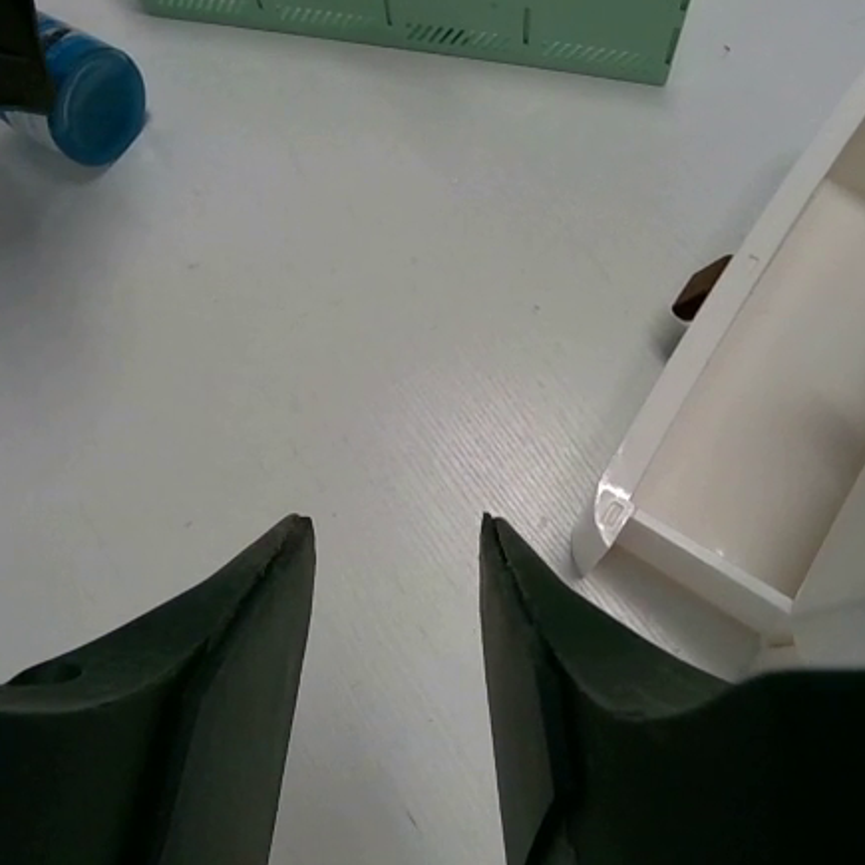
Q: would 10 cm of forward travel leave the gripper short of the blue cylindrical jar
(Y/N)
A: Y.
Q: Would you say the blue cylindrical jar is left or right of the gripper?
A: I'm going with left.
